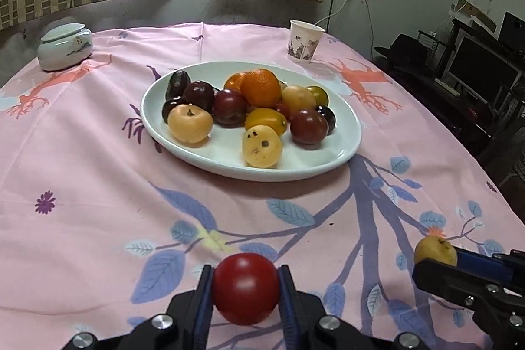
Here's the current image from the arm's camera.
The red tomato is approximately 2.8 cm in width.
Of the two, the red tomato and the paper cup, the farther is the paper cup.
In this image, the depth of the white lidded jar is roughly 38.7 cm.
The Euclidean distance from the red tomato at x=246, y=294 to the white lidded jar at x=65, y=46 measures 59.3 cm.
